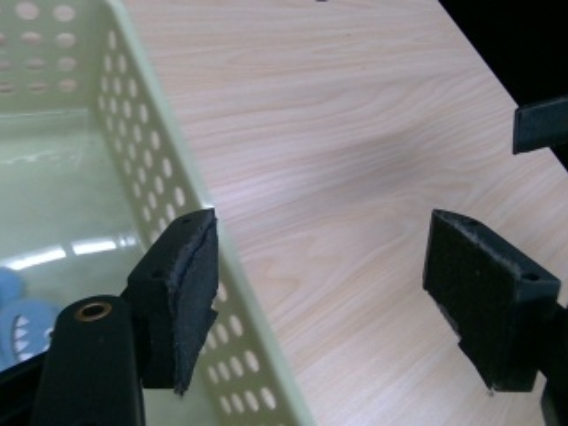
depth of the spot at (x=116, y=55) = 19.2 cm
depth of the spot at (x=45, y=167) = 21.8 cm
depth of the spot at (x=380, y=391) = 24.7 cm
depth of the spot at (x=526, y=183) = 43.8 cm
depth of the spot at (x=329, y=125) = 33.6 cm
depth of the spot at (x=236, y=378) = 16.8 cm
